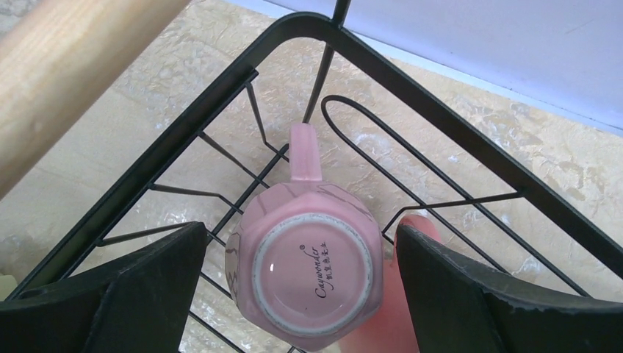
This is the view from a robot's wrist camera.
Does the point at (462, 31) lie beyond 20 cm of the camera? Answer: Yes
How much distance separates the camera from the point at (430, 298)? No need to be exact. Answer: ~10 cm
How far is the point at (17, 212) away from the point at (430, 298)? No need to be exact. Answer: ~30 cm
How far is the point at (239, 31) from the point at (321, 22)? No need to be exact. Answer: ~18 cm
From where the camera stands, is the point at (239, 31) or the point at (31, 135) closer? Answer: The point at (31, 135)
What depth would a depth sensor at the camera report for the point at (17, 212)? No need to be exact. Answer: ~24 cm
